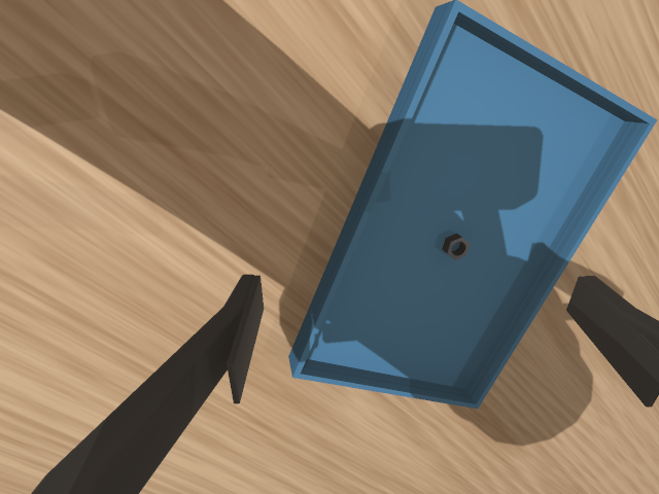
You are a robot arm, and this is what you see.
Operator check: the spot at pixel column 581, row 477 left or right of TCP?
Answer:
Right.
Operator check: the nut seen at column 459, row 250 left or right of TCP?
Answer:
Right.
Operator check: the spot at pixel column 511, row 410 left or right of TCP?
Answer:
Right.
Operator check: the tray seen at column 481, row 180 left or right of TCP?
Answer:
Right.
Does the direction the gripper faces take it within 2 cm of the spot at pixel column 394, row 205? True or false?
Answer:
True.
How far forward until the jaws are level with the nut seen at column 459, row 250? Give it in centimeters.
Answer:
5.2 cm.
